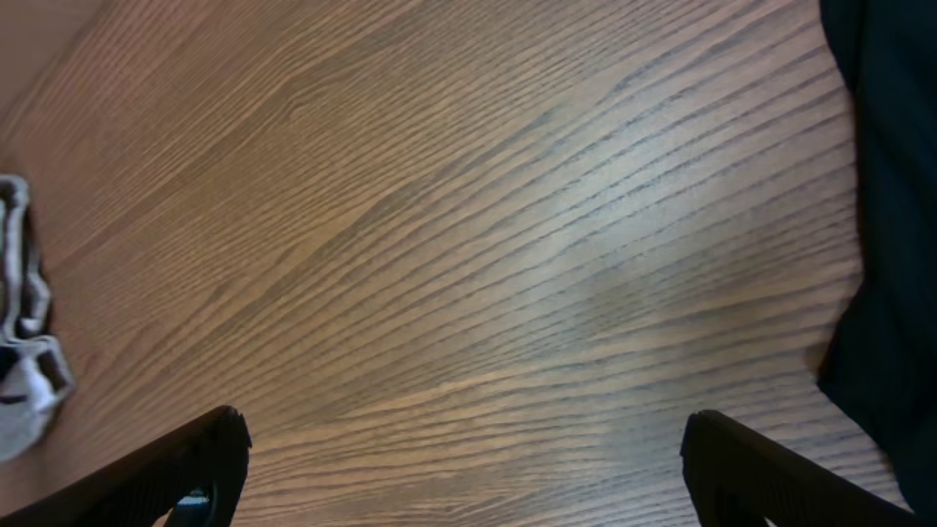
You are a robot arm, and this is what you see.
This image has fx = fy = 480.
Prompt: The black garment located at 880,368 is on the left or the right of the end effector? Answer in a sentence.
Response: To bring the tool in line with the black garment located at 880,368, nudge it right.

Prompt: tcp to the black garment located at 880,368 along the approach axis, how far
Answer in a sentence.
Response: Counting only the direction the gripper points, the black garment located at 880,368 is ahead of the jaw tips by 0.086 metres.

